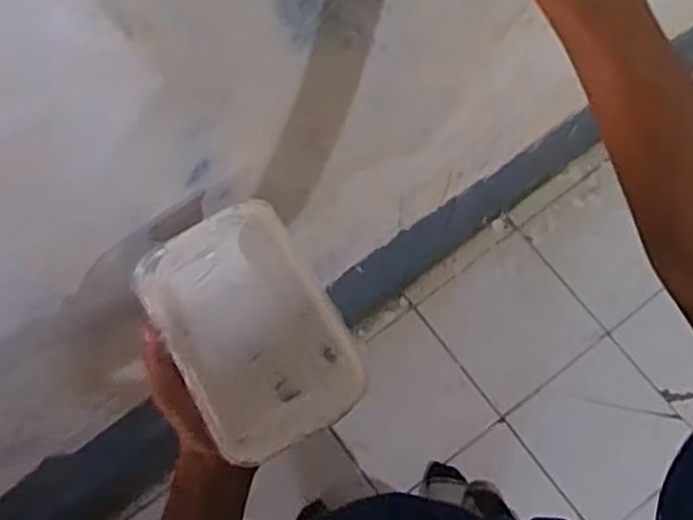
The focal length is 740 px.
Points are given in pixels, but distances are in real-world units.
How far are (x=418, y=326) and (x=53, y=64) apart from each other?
4.541 ft

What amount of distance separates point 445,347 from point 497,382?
0.460ft

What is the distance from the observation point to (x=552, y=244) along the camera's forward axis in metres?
1.717

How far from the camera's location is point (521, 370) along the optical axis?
1.669m

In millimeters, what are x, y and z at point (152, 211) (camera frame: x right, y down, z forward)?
(-149, -37, 569)

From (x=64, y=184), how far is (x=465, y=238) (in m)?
1.347

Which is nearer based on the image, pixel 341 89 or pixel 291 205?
pixel 341 89

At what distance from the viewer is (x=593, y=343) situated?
1664 millimetres

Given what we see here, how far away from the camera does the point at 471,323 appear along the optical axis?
1703 mm

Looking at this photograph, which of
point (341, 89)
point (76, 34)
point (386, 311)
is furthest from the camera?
point (386, 311)

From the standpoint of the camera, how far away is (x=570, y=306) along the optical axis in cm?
169.2

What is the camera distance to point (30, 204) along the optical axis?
469 millimetres

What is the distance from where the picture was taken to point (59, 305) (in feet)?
1.962

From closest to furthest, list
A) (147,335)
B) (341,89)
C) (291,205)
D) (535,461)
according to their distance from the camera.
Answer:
(147,335)
(341,89)
(291,205)
(535,461)

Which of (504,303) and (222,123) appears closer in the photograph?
(222,123)

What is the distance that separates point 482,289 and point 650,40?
1354 mm

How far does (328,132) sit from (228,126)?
143 millimetres

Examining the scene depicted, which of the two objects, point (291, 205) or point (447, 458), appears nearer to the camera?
point (291, 205)

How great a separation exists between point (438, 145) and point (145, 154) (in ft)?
1.645

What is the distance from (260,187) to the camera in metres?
0.668

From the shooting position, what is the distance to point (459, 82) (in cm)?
79.6

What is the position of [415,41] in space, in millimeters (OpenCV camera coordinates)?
(58, -183, 619)

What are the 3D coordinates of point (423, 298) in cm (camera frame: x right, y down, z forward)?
(17.8, 8.8, 171.3)
